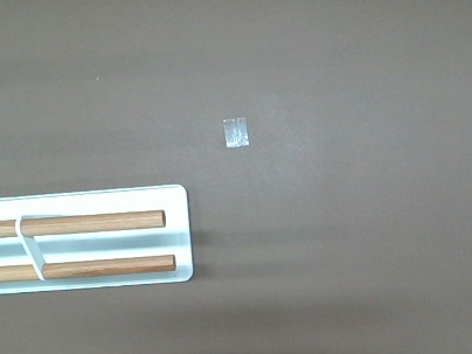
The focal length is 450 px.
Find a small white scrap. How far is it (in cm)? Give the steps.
Pixel: (236, 131)
Endpoints: (234, 118), (237, 148)
Size in pixels = √((237 - 234)² + (148 - 118)²) = 30 px
Physical size ≈ 3.3 cm
Depth = focal length × physical size / size in pixels = 450 × 3.3 / 30 = 49.5 cm
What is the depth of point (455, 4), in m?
0.477
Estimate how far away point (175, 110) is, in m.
0.489
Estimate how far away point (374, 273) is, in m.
0.498
